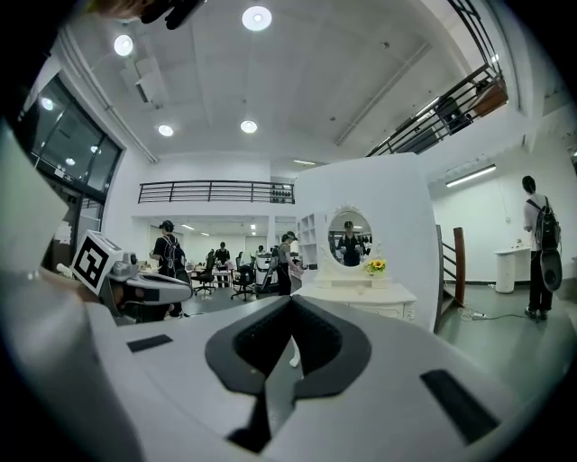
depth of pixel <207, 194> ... 421 centimeters.
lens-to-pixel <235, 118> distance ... 384 centimeters.
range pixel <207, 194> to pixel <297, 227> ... 335 centimeters.
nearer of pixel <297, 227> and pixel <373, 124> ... Pixel <297, 227>.
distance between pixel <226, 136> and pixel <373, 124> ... 582 centimeters.
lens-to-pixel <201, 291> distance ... 315 centimeters.
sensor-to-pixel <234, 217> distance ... 456 centimeters.
